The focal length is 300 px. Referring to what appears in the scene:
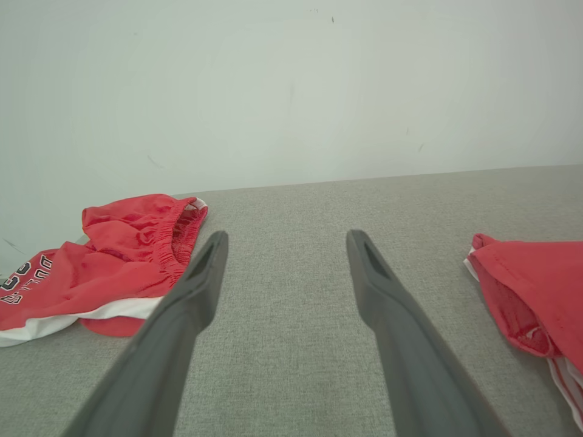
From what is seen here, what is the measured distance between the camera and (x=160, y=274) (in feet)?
0.763

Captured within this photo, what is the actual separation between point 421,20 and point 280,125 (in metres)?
0.315

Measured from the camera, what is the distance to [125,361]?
6.0 cm

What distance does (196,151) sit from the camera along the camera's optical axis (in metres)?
0.642

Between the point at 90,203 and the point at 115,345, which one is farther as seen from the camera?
the point at 90,203

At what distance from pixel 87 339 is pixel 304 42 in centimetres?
56.8

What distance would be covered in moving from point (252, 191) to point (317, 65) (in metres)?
0.284

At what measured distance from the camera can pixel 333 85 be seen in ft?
1.928

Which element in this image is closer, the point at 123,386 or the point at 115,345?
the point at 123,386

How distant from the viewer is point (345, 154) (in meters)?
0.647

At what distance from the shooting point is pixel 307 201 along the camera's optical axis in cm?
41.8

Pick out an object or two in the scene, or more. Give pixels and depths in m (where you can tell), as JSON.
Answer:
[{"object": "folded garment", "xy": [581, 303], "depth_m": 0.193}, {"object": "shorts", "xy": [95, 274]}]

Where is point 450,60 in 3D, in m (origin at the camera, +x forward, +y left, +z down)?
(0.568, -0.300, -0.297)

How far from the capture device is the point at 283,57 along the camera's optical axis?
566 mm

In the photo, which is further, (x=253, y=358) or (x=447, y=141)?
(x=447, y=141)

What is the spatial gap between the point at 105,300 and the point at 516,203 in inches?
17.85

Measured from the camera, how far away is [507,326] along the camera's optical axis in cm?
21.2

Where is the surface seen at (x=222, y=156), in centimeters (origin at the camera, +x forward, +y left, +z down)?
(64.8, 15.0, -13.4)
